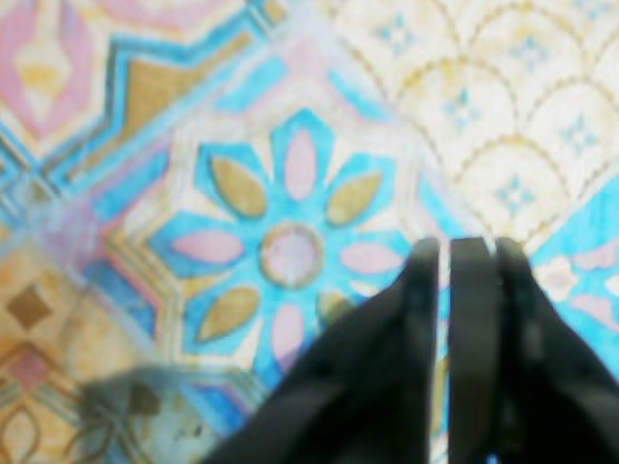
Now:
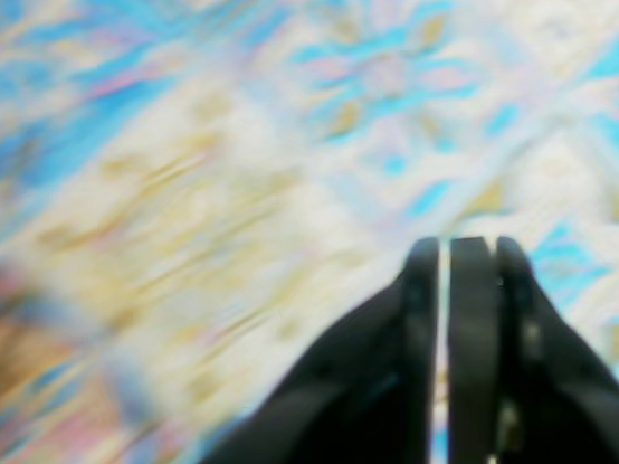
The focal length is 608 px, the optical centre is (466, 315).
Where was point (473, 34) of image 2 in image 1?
[413, 200]
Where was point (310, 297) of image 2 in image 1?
out of view
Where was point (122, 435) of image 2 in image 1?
out of view
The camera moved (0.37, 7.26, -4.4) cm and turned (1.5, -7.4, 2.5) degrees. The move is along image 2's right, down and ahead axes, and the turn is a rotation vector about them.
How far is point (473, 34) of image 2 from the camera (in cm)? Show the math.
Match in image 1: (413, 200)
Lens distortion: small
Without the rotation = (413, 200) rotated by (-1.5, 7.4, -2.5) degrees = (487, 217)
Parallax in y = 217 − 34 = 183 px
Pixels from centre = 217 − 315 = -98 px
Depth = (focal length × move down − pixels from centre × move ahead) / parallax = (608 × 7.26 − (-98) × (-4.4)) / 183 = (4414.08 − 431.2) / 183 = 3982.88 / 183 = 21.8 cm
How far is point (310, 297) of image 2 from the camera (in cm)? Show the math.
Match in image 1: out of view, so can't triangulate
Depth by eye ≈ 20.9 cm
